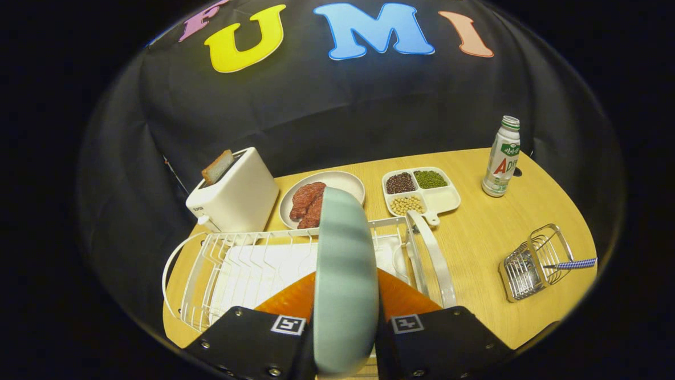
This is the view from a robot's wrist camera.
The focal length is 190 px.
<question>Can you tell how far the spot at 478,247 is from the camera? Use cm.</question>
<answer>It's 22.7 cm away.</answer>
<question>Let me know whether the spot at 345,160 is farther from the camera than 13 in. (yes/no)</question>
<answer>yes</answer>
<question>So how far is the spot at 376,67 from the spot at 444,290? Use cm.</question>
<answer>Best guess: 63.4 cm.</answer>
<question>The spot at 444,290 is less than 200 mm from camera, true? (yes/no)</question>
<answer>yes</answer>
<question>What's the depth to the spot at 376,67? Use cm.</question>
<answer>45.5 cm, roughly.</answer>
